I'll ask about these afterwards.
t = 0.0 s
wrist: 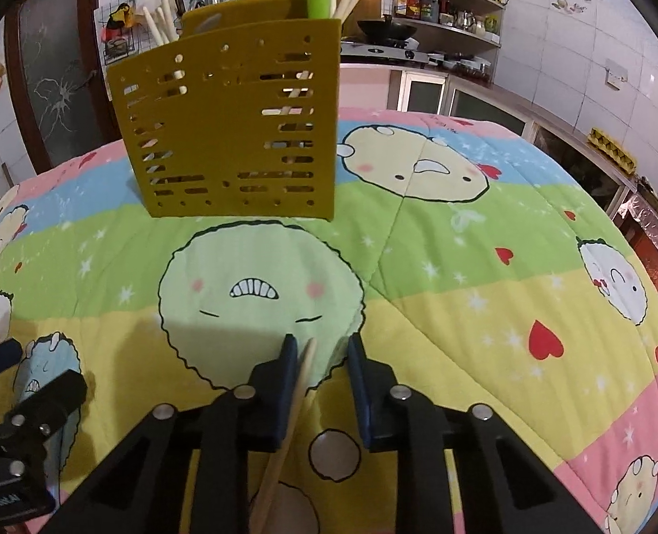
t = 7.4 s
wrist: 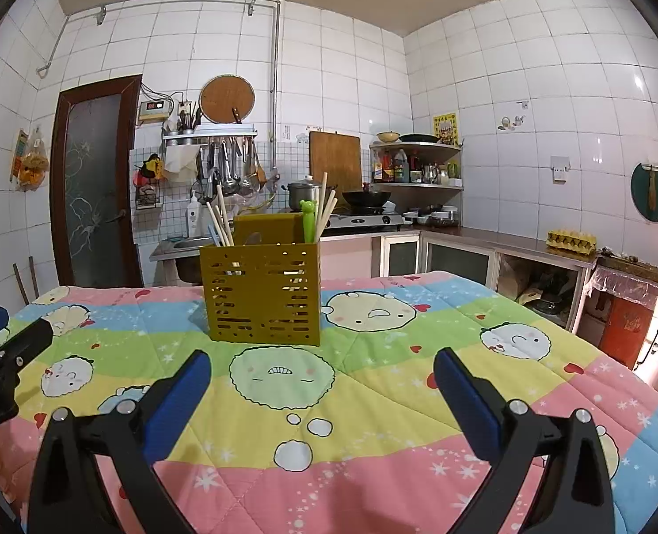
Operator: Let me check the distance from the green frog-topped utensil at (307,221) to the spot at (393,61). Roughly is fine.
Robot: 2596mm
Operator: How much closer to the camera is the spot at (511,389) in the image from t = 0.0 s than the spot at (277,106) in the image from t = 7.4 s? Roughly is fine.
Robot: 1511mm
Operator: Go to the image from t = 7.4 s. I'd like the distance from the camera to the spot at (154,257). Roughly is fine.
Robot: 966mm
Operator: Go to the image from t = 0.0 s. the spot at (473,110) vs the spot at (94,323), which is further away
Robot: the spot at (473,110)
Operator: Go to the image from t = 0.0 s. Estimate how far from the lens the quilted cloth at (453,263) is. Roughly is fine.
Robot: 153mm
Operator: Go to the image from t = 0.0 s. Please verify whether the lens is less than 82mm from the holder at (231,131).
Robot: no
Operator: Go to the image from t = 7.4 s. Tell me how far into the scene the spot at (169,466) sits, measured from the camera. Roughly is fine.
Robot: 136mm
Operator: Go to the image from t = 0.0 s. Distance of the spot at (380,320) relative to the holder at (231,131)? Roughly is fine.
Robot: 136mm
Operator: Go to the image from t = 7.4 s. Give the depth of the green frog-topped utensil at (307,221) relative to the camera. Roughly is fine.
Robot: 367mm
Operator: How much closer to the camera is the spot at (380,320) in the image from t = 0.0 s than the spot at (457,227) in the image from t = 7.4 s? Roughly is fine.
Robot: 1737mm
